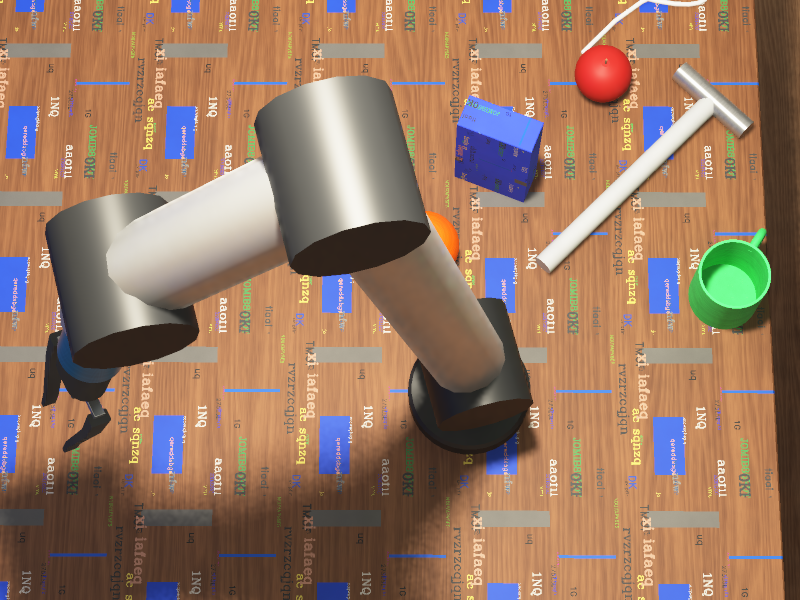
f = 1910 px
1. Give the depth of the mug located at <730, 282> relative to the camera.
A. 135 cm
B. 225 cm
B. 225 cm
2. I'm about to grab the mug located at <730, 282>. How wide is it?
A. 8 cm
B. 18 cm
A. 8 cm
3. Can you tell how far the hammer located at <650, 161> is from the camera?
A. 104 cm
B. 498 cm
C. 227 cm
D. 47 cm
C. 227 cm
